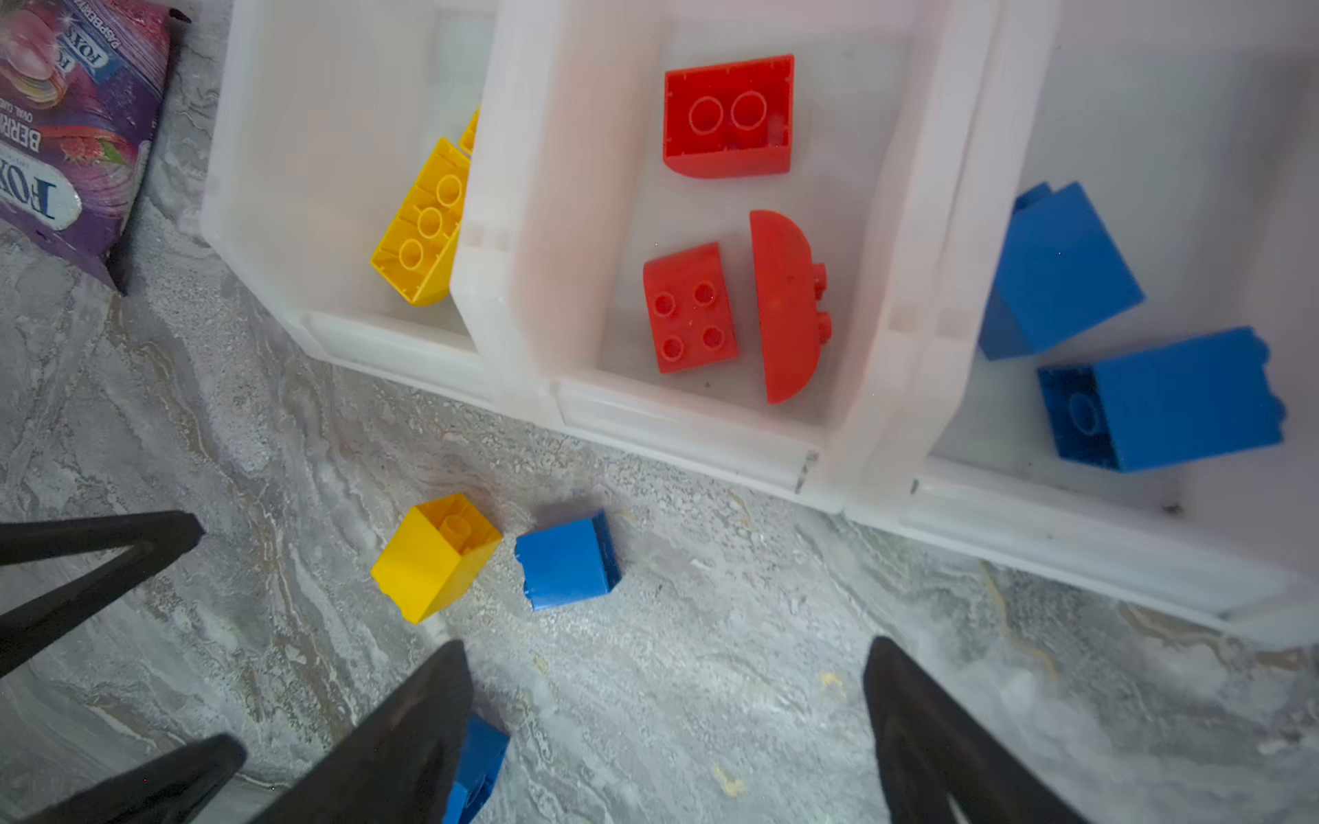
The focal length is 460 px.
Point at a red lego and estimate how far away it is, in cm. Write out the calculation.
Location: (725, 104)
Opposite edges: (664, 116), (791, 116)
Span in the image = 791 - 664 = 127 px
Physical span ~ 4.7 cm
Distance = focal length * physical span / span in the image = 460 * 4.7 / 127 = 17.0 cm
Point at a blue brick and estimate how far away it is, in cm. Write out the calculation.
Location: (1170, 404)
Opposite edges: (1153, 350), (1176, 463)
Span in the image = sqrt((1176 - 1153)**2 + (463 - 350)**2) = 115 px
Physical span ~ 3.1 cm
Distance = focal length * physical span / span in the image = 460 * 3.1 / 115 = 12.4 cm
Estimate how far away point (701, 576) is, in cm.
20.2
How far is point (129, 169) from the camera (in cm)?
28.0
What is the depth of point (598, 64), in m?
0.15
